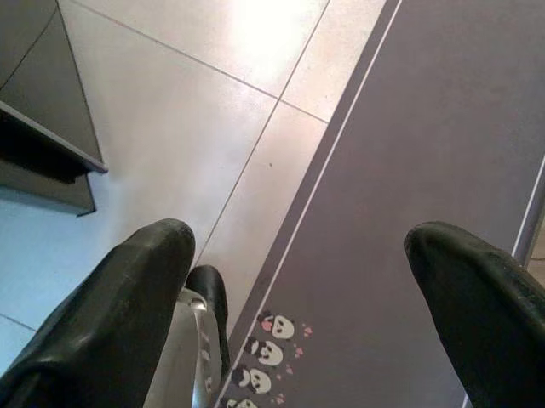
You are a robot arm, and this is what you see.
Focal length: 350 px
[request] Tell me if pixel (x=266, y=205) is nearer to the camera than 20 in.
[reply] no
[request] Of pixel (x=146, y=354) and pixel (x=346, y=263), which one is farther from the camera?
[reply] pixel (x=346, y=263)
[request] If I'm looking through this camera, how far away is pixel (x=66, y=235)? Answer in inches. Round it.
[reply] 24
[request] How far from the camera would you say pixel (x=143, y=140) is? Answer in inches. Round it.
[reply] 25
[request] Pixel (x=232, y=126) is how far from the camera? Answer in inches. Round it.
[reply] 26
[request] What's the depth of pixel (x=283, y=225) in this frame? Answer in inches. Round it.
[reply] 25
